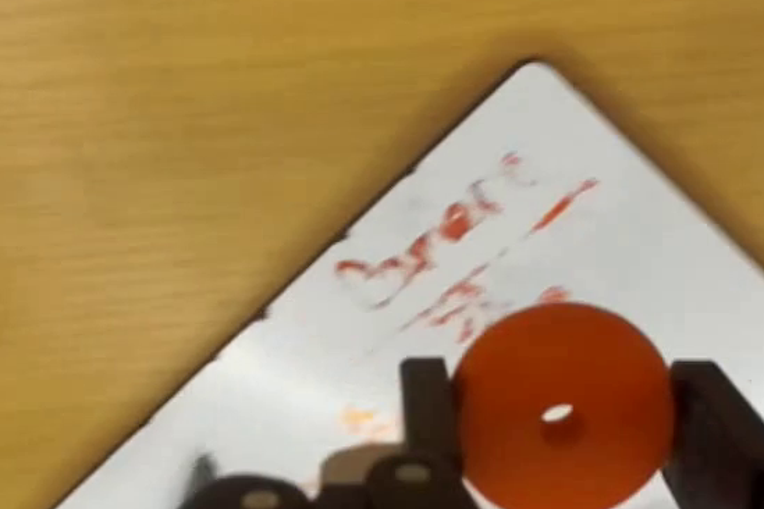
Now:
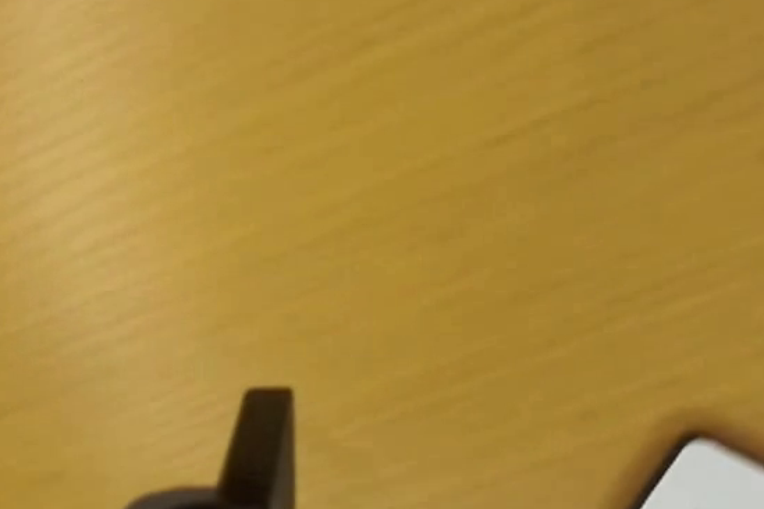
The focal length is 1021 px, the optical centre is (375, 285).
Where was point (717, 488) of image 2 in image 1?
[544, 129]
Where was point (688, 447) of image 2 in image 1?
[524, 68]
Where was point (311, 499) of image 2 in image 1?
[71, 31]
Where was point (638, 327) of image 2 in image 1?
out of view
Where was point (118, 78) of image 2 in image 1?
out of view
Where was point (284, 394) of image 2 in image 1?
on the gripper
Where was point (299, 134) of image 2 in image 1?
out of view
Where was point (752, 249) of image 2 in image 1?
out of view
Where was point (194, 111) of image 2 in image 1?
out of view
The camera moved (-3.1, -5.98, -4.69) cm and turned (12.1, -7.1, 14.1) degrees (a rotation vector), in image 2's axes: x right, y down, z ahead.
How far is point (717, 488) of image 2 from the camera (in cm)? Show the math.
Match in image 1: (544, 129)
Lens distortion: small
With the camera's turn undone = (544, 129) rotated by (-12.1, 7.1, -14.1) degrees = (656, 290)
Shift in y = 290 - 488 = -198 px
Pixels from centre = 290 - 285 = 5 px
Depth = (focal length * move down - pixels from centre * move ahead) / shift = (1021 * (-5.98) - 5 * (-4.69)) / (-198) = (-6105.58 - (-23.45)) / (-198) = -6082.13 / (-198) = 30.7 cm
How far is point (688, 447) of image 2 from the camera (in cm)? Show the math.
Match in image 1: (524, 68)
Lens distortion: small
With the camera's turn undone = (524, 68) rotated by (-12.1, 7.1, -14.1) degrees = (618, 238)
Shift in y = 238 - 447 = -209 px
Pixels from centre = 238 - 285 = -47 px
Depth = (focal length * move down - pixels from centre * move ahead) / shift = (1021 * (-5.98) - (-47) * (-4.69)) / (-209) = (-6105.58 - 220.43) / (-209) = -6326.01 / (-209) = 30.3 cm
